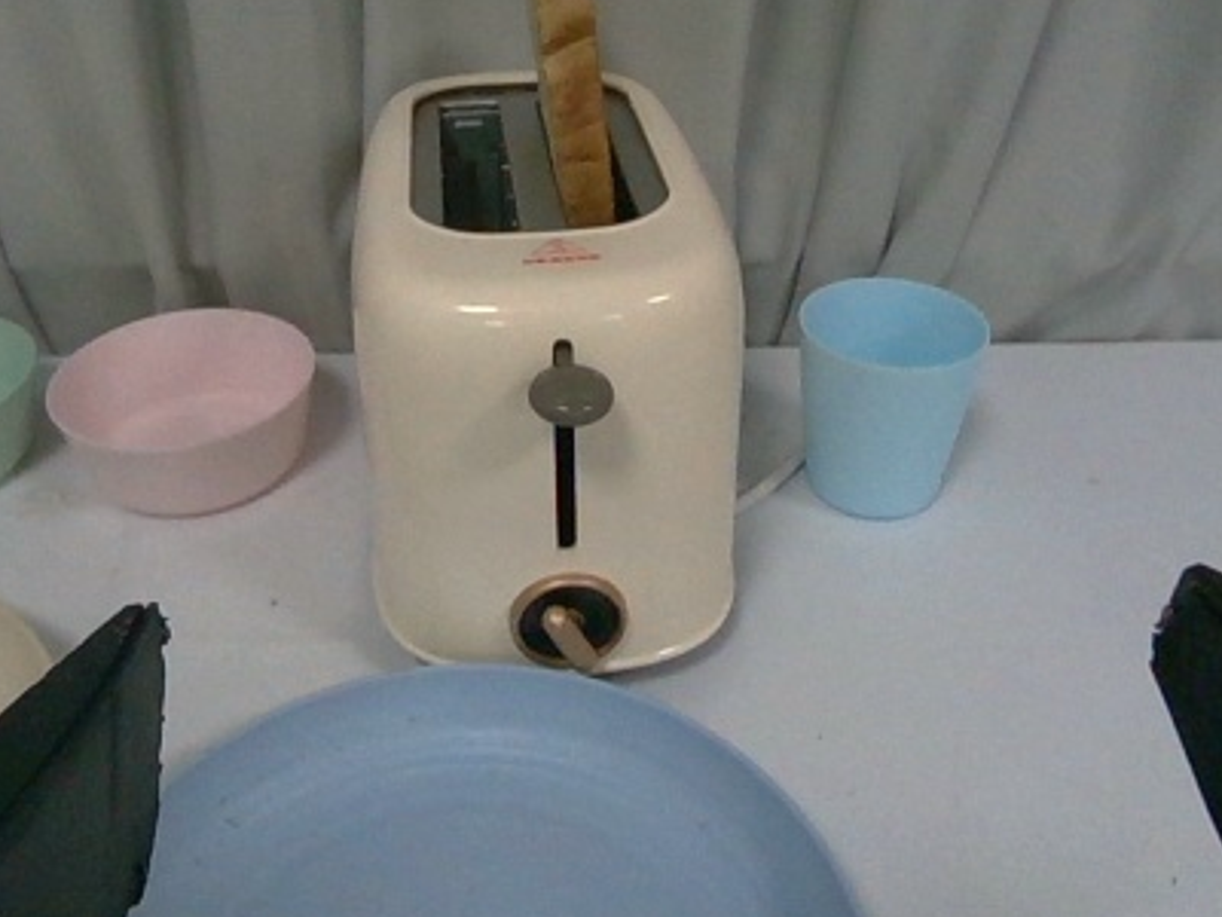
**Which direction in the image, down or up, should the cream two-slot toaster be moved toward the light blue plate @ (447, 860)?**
Down

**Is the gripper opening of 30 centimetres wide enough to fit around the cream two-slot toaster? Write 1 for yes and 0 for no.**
1

